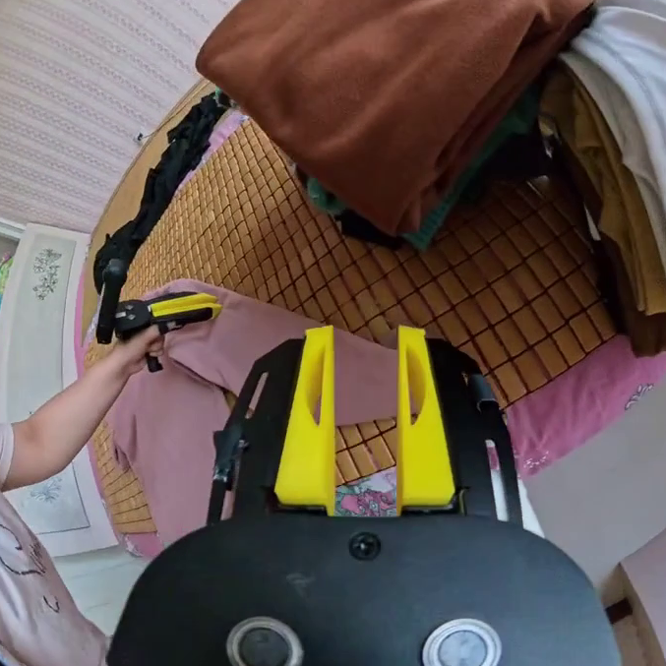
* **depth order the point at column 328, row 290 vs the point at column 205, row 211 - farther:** point at column 205, row 211
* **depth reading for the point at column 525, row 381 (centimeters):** 23
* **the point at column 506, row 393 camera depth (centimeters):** 24
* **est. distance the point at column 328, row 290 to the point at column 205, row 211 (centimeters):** 43
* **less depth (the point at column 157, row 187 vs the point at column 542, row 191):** point at column 542, row 191
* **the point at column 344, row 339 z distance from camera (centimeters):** 34
